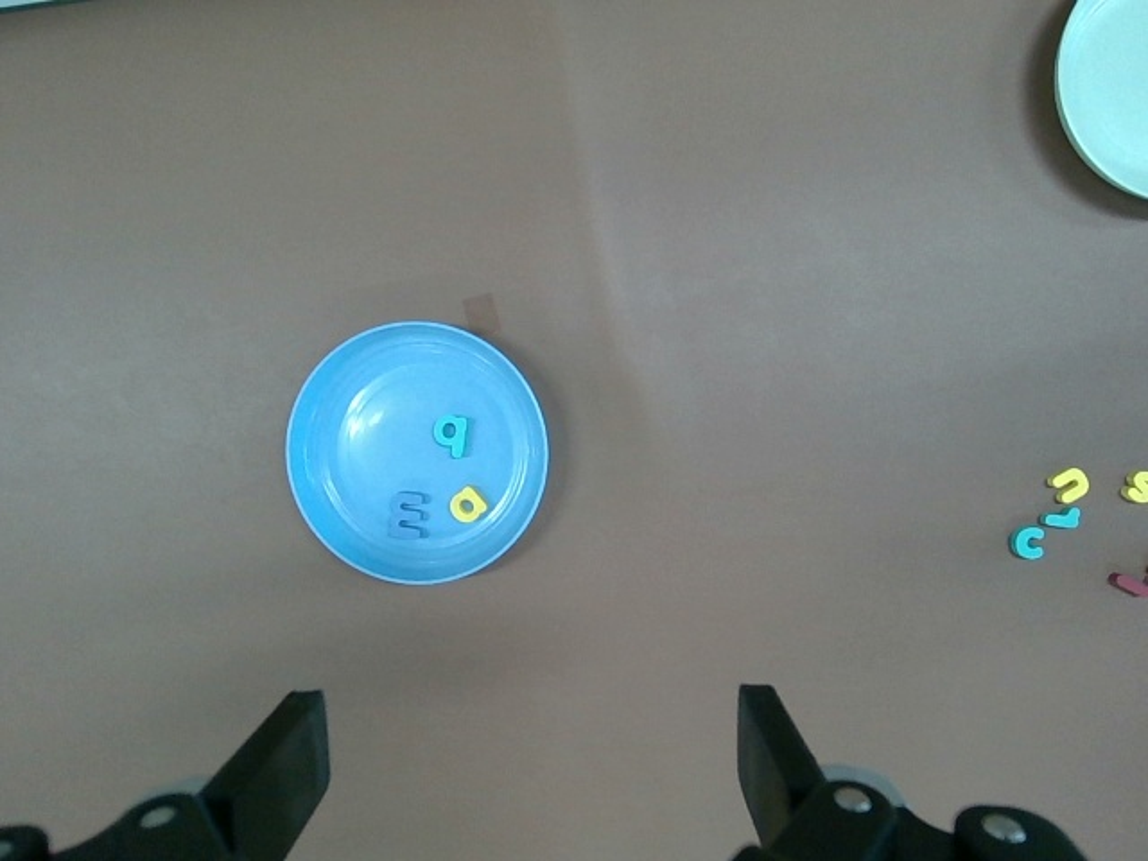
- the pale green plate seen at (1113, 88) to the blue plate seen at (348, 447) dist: 634 millimetres.
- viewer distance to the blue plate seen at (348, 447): 540 millimetres.
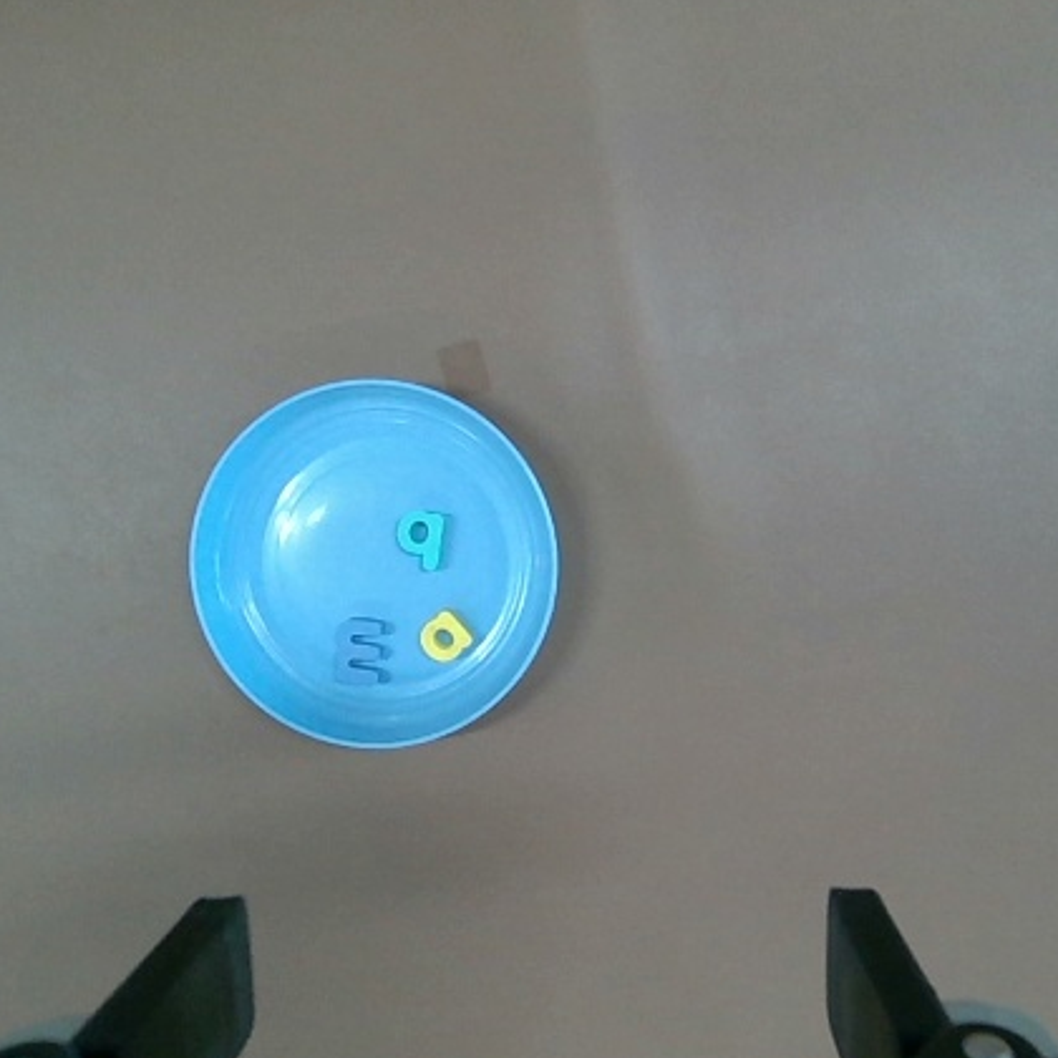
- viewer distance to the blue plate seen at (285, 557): 541 millimetres.
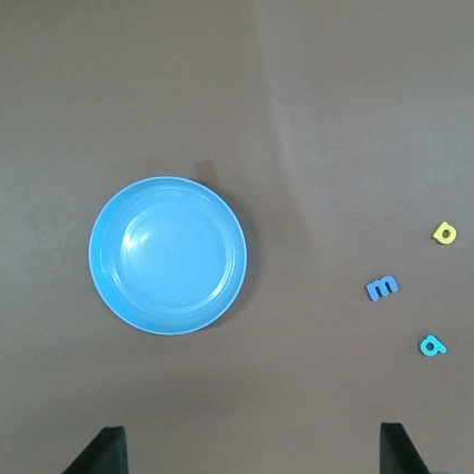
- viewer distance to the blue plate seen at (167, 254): 553 millimetres.
